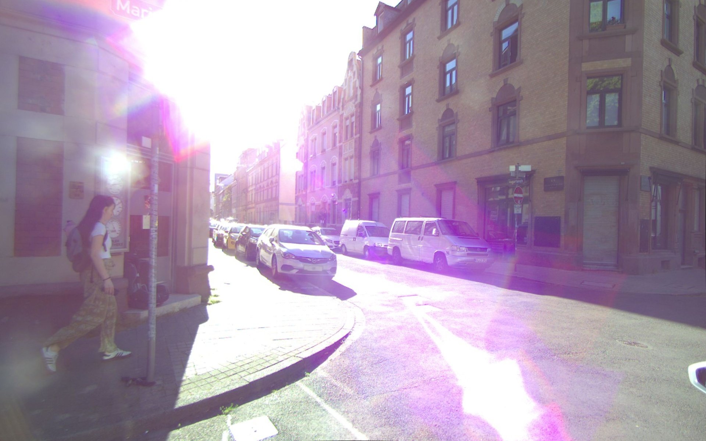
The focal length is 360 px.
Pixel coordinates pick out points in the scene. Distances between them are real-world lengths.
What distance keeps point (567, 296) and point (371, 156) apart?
1998 centimetres

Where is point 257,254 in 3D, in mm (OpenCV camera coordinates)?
(-3315, 1016, 12226)

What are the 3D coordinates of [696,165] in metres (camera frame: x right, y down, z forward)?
(14.62, -2.36, 15.50)

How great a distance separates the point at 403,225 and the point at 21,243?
12.0 meters

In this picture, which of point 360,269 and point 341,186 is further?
point 341,186

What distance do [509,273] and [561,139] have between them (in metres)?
5.26

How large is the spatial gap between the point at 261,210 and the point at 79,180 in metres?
58.7

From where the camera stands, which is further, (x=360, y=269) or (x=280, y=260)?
(x=360, y=269)

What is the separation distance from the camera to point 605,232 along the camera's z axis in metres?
12.8

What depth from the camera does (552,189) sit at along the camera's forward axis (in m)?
13.5

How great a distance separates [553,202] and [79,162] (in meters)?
13.9

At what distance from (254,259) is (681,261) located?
1737 cm

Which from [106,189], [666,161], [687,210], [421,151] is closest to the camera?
[106,189]

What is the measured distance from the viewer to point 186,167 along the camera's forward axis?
6375 mm

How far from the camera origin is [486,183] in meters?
16.6

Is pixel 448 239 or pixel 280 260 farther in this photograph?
pixel 448 239

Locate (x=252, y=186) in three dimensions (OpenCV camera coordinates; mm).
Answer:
(-20091, -6909, 70398)

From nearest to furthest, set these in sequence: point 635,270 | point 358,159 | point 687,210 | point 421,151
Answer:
point 635,270 → point 687,210 → point 421,151 → point 358,159

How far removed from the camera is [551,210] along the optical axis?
13.5 metres

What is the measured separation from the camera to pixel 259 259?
40.1ft

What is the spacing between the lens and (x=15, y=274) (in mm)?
4242

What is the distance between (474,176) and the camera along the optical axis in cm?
1682

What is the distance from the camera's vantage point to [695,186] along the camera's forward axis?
1601 centimetres
